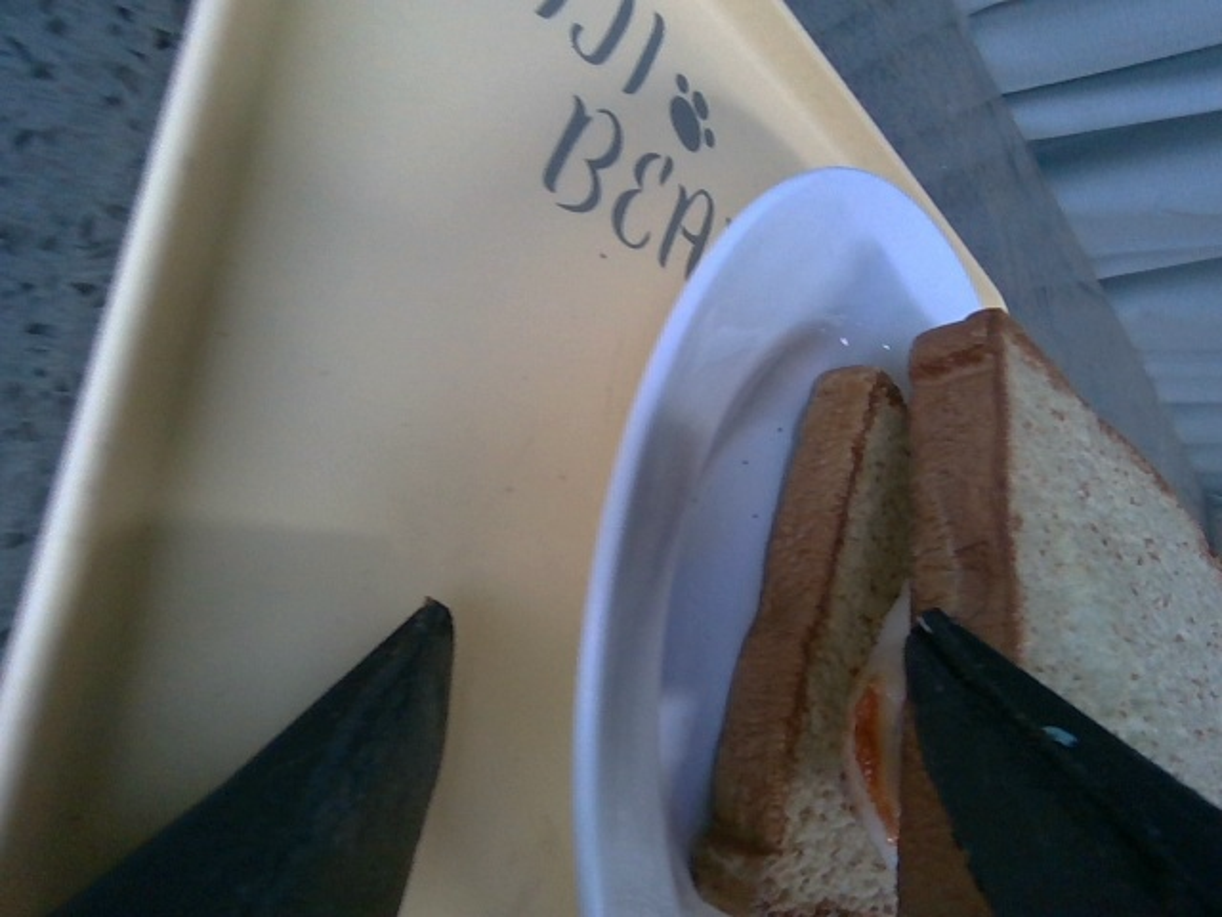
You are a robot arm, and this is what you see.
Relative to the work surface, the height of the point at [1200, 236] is 62 mm.
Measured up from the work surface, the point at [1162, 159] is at 53 mm.
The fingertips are 32 mm off the work surface.
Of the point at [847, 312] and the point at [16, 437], the point at [847, 312] is higher.
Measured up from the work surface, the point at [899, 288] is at 32 mm.
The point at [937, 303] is 36 mm above the work surface.
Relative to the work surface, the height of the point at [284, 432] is 0 mm.
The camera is 96 mm above the work surface.
